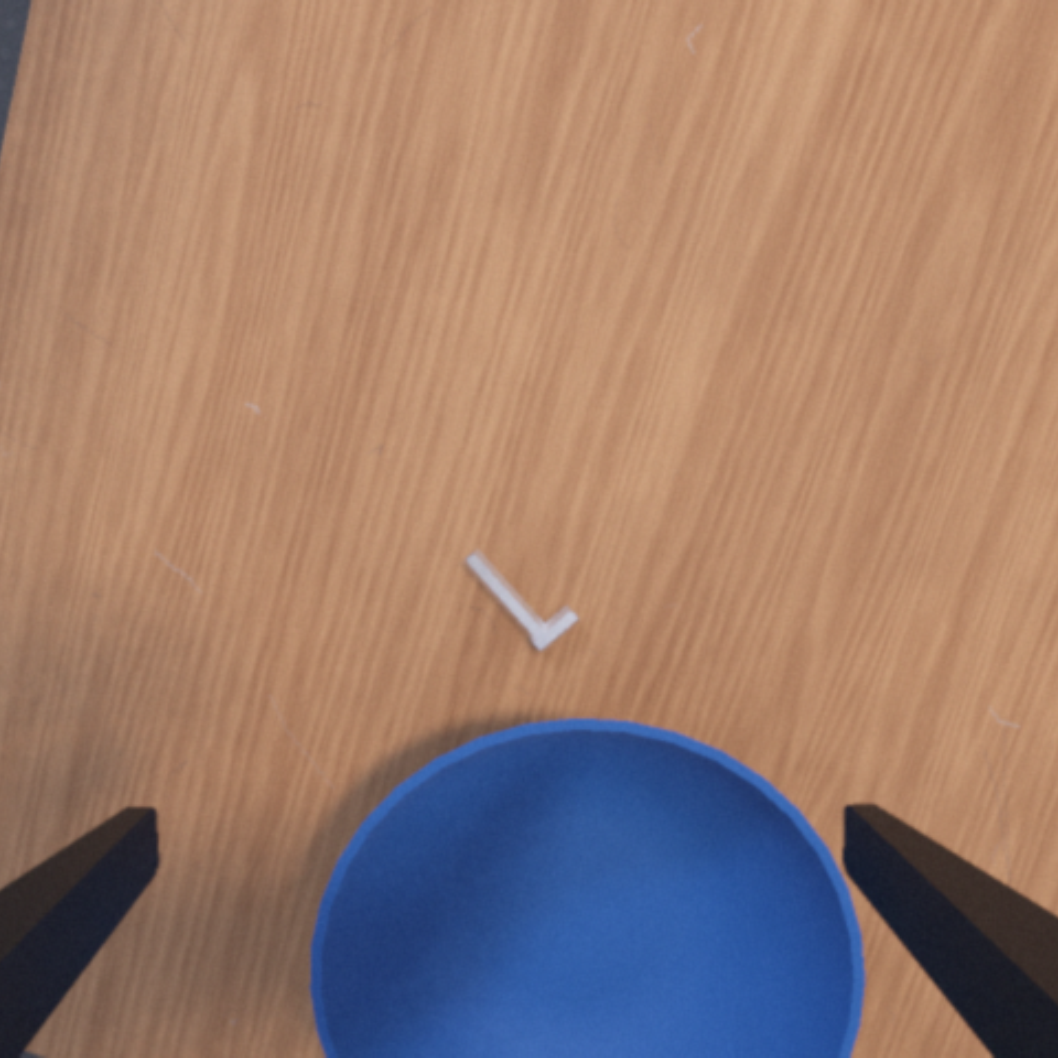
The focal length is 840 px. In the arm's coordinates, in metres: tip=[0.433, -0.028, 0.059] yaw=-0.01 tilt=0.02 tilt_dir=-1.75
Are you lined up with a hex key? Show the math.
Hex key: pixel (519, 605)
Going straight down, the gripper lands at: (495, 639)
Gap right in the image ~ 0.007 m
Gap up in the image ~ 0.012 m
Image right, in the arm's axes = (cos(yaw), sin(yaw)) = (cos(-0.01), sin(-0.01)) = (1.000, -0.010)
Image up, in the arm's axes = (-sin(yaw), cos(yaw)) = (0.010, 1.000)
Move = gap right * image right + gap up * image up = 0.007 * (1.000, -0.010) + 0.012 * (0.010, 1.000) = (0.007, 0.012) m
New position = tip + move = (0.433, -0.028) + (0.007, 0.012) = (0.440, -0.016) m
Distance to move = sqrt(0.007**2 + 0.012**2) = 0.014 m
Lined up (within 0.02 m)? 0.014 < 0.02, so yes
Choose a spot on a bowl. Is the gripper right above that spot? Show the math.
Bowl: pixel (587, 909)
Going straight down, the gripper lands at: (495, 639)
Gap right in the image ~ 0.027 m
Gap up in the image ~ -0.084 m
Image right, in the arm's axes = (cos(yaw), sin(yaw)) = (cos(-0.01), sin(-0.01)) = (1.000, -0.010)
Image up, in the arm's axes = (-sin(yaw), cos(yaw)) = (0.010, 1.000)
Move = gap right * image right + gap up * image up = 0.027 * (1.000, -0.010) + (-0.084) * (0.010, 1.000) = (0.026, -0.084) m
New position = tip + move = (0.433, -0.028) + (0.026, -0.084) = (0.459, -0.112) m
Distance to move = sqrt(0.026**2 + (-0.084)**2) = 0.088 m
Lined up (within 0.02 m)? 0.088 >= 0.02, so no
